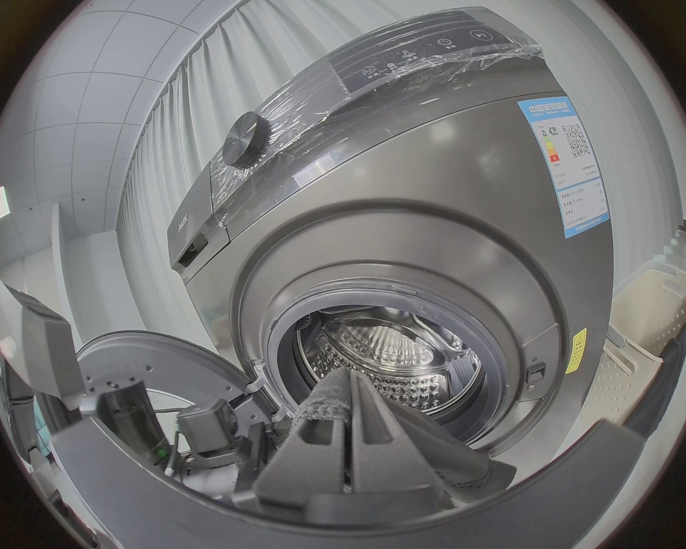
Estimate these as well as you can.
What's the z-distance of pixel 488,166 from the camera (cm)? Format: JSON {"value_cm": 10}
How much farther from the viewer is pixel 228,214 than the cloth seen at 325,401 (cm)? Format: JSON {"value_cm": 12}
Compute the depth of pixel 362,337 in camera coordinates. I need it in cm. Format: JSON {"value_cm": 54}
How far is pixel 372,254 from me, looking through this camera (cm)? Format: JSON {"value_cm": 16}
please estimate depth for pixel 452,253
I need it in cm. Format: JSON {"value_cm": 13}
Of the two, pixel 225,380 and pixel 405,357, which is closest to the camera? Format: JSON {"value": "pixel 225,380"}
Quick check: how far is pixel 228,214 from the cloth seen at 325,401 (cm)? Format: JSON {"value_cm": 21}
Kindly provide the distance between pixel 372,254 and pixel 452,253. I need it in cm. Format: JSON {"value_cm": 6}
